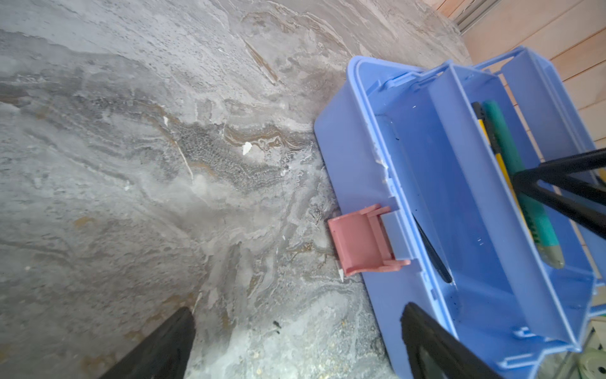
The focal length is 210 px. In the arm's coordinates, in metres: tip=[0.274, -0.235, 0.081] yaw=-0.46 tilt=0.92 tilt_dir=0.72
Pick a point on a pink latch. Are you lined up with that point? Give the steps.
Pink latch: at (358, 232)
Spot straight below the gripper: (250, 304)
Offset right in the image ≈ 0.080 m
Offset up in the image ≈ 0.051 m
Image right, in the arm's axes = (cos(yaw), sin(yaw)) = (cos(-0.46), sin(-0.46)) = (0.896, -0.444)
Image up, in the arm's axes = (-sin(yaw), cos(yaw)) = (0.444, 0.896)
Move = offset right × image right + offset up × image up = 0.080 × (0.896, -0.444) + 0.051 × (0.444, 0.896) = (0.094, 0.010) m
New position = tip + move = (0.274, -0.235) + (0.094, 0.010) = (0.368, -0.225) m
Length of the move = √(0.094² + 0.010²) = 0.095 m
Lined up (within 0.02 m)? 0.095 ≥ 0.02, so no
